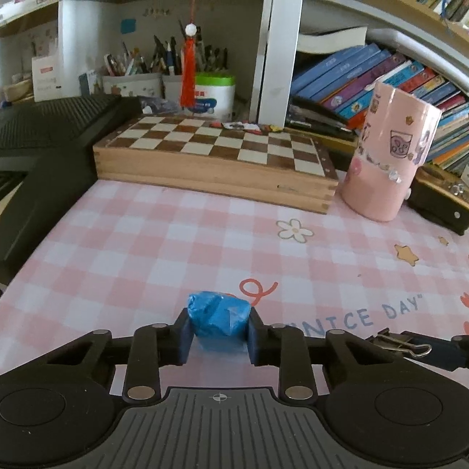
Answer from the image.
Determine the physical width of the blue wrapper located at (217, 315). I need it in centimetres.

3.0 cm

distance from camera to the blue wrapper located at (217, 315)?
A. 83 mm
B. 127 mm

B.

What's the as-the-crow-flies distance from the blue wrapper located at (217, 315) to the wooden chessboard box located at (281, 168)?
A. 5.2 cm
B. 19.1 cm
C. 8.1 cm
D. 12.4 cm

B.

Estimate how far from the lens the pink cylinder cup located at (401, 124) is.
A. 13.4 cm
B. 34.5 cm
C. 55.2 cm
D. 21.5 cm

D.

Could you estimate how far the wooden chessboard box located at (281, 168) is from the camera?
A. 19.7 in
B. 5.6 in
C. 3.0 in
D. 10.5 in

D.

